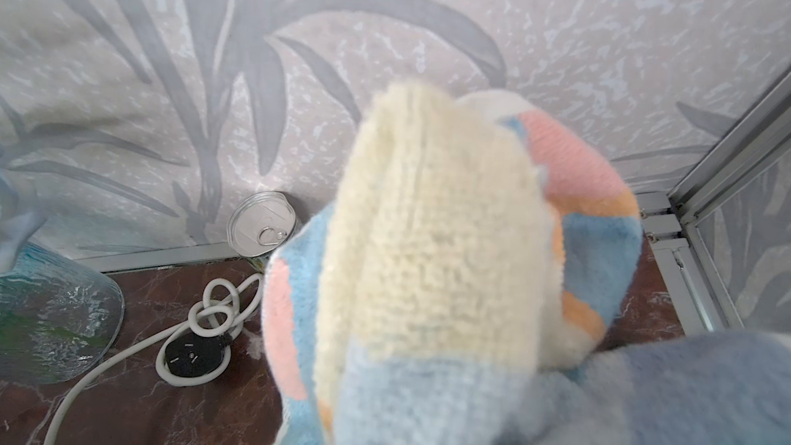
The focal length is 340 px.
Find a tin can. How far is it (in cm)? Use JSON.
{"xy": [264, 223], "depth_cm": 36.3}
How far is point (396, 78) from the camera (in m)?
0.27
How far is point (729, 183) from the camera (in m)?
0.35
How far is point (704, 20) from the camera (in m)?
0.24
